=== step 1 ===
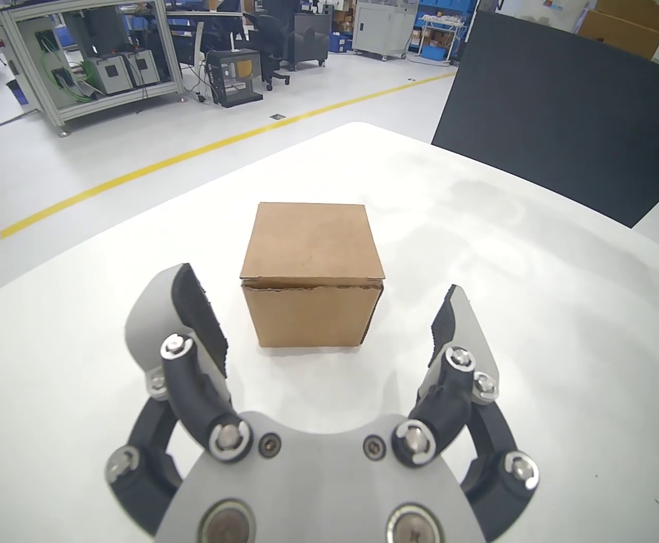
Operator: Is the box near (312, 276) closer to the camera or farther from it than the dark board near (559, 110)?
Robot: closer
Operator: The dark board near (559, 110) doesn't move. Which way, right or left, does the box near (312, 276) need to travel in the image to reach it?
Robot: right
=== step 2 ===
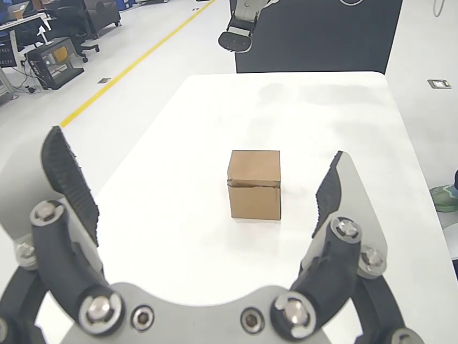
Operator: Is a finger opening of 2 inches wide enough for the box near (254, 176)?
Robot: no
